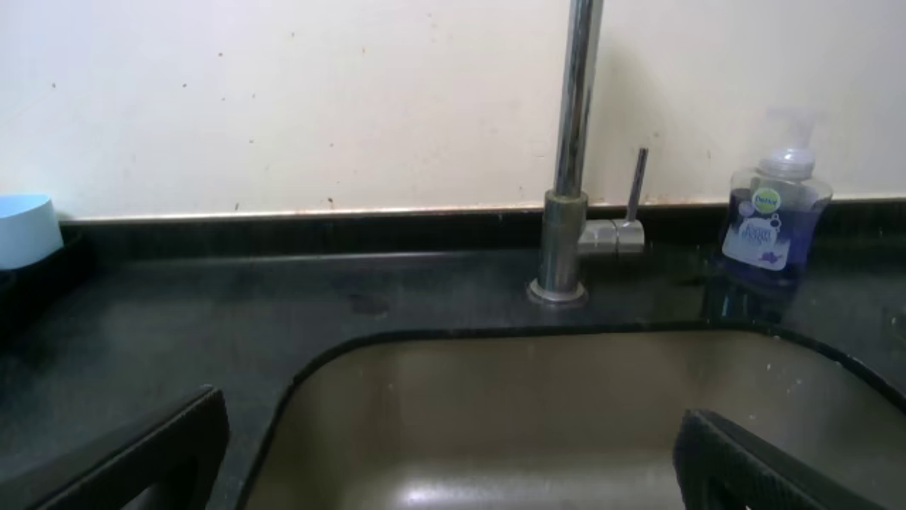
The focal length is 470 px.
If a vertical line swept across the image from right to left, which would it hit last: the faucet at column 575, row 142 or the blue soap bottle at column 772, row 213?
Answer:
the faucet
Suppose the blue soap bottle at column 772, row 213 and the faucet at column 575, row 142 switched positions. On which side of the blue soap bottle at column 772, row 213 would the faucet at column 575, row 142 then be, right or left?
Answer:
right
